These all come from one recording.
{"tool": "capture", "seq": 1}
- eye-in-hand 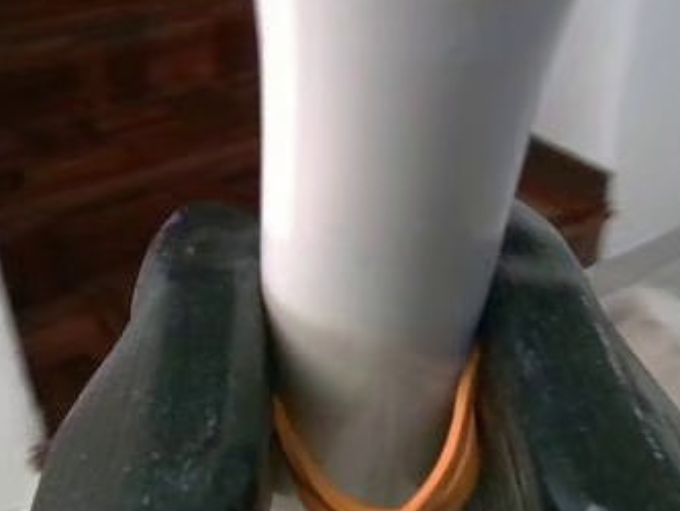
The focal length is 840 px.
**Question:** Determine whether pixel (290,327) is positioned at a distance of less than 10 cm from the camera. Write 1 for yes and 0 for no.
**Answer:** 1

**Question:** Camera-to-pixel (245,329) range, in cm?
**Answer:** 6.7

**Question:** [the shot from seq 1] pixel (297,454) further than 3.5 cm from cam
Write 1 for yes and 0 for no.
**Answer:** 1

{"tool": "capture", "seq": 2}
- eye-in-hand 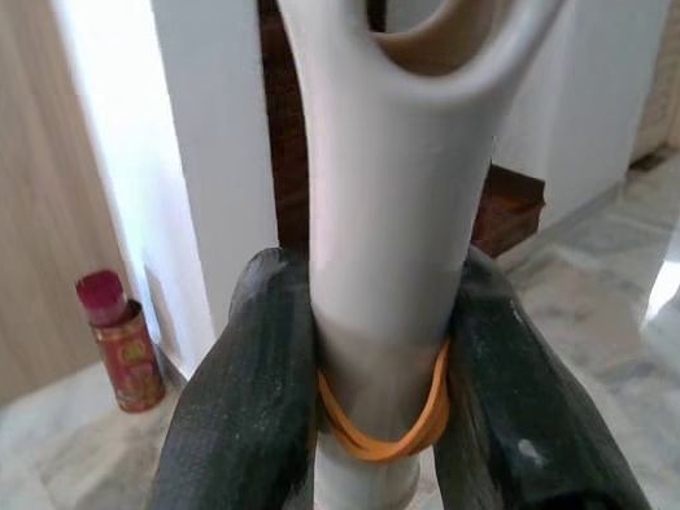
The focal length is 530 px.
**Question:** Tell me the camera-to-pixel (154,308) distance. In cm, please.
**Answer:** 109.7

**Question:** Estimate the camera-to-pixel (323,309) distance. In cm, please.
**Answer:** 7.0

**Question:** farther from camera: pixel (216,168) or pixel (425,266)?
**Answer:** pixel (216,168)

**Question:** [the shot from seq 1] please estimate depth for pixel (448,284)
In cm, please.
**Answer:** 6.9

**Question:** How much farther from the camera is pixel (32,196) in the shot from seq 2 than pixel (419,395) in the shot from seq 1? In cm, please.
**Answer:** 90.7

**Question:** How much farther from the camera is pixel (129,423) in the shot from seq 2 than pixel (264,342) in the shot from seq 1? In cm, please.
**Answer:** 100.0

